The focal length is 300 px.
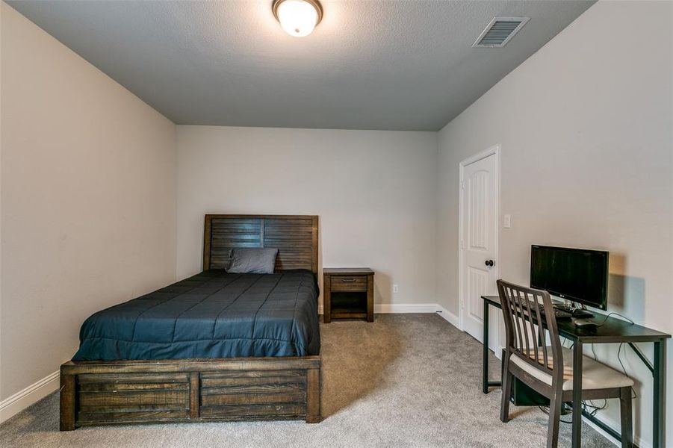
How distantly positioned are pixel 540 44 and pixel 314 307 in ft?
8.68

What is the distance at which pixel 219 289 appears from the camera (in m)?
2.68

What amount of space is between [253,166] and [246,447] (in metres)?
3.25

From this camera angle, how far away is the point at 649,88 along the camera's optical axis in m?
1.54

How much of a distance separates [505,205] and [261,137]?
10.2ft

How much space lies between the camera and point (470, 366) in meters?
2.61

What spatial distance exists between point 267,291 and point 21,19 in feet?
8.19

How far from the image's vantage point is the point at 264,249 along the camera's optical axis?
386 centimetres

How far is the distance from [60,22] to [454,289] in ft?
14.2

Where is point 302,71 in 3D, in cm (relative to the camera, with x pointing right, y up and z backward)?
(-29, 132, -257)

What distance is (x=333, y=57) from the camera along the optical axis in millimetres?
2359

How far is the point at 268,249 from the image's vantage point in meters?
3.91

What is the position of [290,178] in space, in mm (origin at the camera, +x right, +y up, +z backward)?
(-633, 638, -4141)

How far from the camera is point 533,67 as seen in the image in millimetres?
2334

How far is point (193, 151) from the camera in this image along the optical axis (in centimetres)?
406

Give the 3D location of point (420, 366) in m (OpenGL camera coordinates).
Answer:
(0.74, -1.25, -2.61)

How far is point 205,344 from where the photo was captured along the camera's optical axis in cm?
183

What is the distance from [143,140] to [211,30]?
1.88 metres

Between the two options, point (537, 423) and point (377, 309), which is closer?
point (537, 423)

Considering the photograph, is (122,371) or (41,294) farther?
(41,294)

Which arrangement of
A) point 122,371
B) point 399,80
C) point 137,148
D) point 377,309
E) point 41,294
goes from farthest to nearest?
point 377,309 > point 137,148 > point 399,80 > point 41,294 > point 122,371

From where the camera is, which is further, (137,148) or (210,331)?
(137,148)

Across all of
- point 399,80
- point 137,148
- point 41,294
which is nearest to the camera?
point 41,294
